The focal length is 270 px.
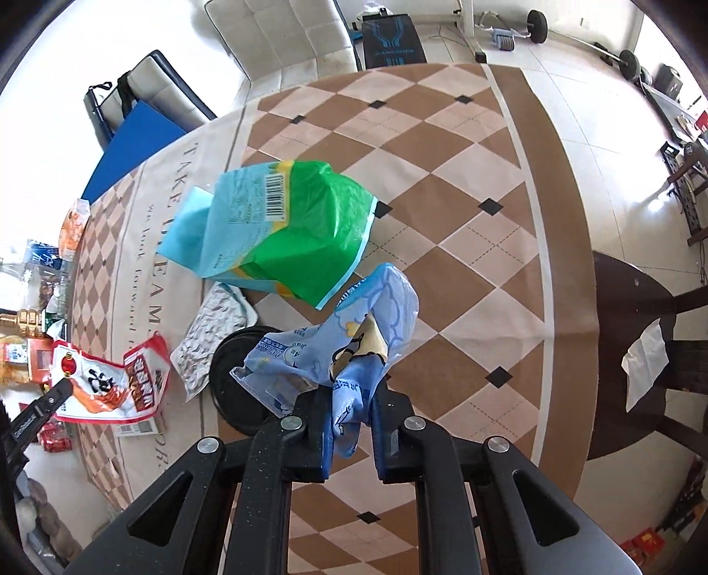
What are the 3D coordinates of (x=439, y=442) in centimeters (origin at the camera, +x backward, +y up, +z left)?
(-6.5, -3.9, -2.4)

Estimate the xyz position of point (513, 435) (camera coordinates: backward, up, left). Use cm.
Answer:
(-16.3, -10.2, -12.4)

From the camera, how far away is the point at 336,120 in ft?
0.80

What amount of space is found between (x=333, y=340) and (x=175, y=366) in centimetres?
24.5

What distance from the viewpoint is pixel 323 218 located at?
0.553 ft

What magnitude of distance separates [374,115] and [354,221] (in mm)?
153

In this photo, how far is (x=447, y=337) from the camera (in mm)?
190

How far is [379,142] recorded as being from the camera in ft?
0.75

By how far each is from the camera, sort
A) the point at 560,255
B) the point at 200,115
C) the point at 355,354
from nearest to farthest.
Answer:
1. the point at 355,354
2. the point at 560,255
3. the point at 200,115

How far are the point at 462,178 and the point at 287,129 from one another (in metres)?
0.20

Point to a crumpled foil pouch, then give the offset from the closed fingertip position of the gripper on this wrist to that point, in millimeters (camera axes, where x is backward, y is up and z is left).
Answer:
(213, 336), offset (-106, 2, 131)

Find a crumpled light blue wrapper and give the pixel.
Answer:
(354, 341)

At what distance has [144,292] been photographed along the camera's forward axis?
0.946ft

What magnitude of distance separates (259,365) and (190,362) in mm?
183

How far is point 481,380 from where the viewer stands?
178mm

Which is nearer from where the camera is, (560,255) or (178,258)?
(560,255)

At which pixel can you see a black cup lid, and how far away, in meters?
(227, 397), 0.211 meters

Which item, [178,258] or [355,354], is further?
[178,258]

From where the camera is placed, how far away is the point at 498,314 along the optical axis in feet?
0.59

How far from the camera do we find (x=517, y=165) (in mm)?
188
